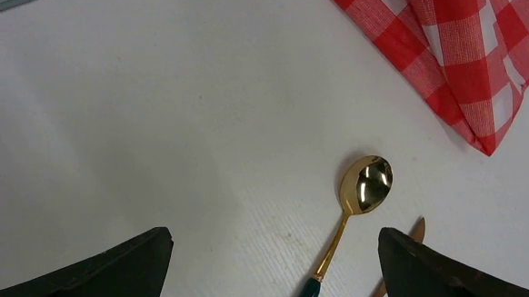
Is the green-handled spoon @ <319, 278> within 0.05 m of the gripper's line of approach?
no
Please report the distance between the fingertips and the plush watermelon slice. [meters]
There isn't a plush watermelon slice in this view.
